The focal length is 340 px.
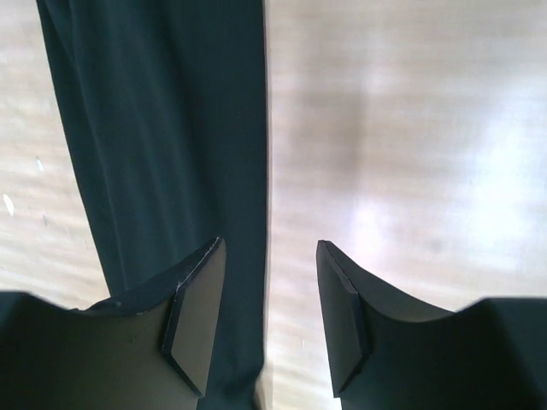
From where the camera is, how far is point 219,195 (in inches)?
8.94

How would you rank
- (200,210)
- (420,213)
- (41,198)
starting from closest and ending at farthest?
(420,213)
(200,210)
(41,198)

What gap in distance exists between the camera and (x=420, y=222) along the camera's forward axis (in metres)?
0.19

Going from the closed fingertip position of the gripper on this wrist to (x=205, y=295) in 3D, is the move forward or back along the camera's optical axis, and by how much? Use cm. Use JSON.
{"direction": "back", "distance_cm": 4.2}

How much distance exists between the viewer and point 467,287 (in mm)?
198

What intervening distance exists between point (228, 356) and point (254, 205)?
0.466 ft

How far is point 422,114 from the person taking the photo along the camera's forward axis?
0.567 feet

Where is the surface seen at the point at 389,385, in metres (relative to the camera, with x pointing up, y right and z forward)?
(-0.034, 0.022, 0.062)

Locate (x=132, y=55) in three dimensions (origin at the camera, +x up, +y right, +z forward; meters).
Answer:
(0.094, -0.090, 0.209)

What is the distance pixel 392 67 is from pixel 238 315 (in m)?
0.20

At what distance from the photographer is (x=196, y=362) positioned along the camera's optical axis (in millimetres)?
97

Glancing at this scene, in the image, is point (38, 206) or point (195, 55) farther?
point (38, 206)

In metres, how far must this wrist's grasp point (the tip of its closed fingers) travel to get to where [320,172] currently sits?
0.07

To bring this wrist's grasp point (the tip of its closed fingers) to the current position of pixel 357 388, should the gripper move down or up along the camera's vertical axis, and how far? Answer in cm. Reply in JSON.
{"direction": "down", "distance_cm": 2.5}

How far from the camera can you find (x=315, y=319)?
24.3 centimetres

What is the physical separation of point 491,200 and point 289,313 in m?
0.15

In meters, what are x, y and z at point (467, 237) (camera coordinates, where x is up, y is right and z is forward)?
(-0.019, 0.109, 0.187)

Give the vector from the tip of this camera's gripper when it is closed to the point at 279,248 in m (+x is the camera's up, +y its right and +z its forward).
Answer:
(-0.012, 0.006, 0.082)

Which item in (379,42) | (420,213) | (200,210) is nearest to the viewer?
(379,42)

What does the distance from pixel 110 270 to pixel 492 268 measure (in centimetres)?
28.9

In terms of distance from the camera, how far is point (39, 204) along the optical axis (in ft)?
0.98

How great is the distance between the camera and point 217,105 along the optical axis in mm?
205

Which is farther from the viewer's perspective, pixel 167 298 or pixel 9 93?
pixel 9 93

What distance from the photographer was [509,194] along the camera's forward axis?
173 mm

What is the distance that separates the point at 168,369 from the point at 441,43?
176mm

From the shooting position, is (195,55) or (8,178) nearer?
(195,55)

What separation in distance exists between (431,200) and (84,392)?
0.601 feet
